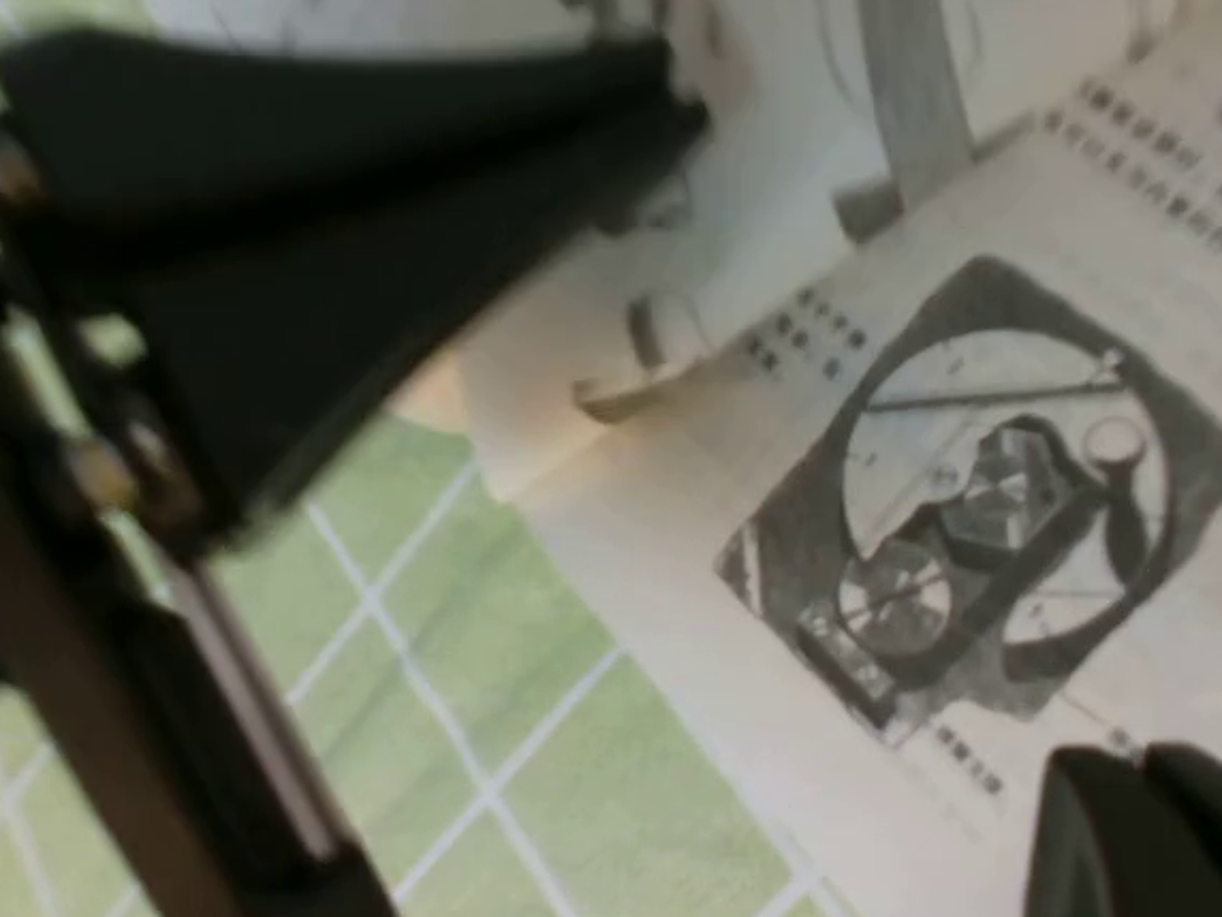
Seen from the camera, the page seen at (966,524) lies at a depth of 7 inches.
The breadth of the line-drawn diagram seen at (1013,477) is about 2 inches.
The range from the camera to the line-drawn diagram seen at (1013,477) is 7 inches.
